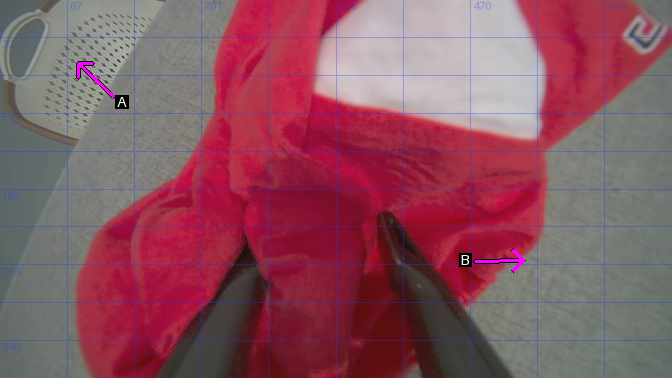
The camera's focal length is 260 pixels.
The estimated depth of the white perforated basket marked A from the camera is 44.8 cm.
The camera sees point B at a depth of 10.8 cm.
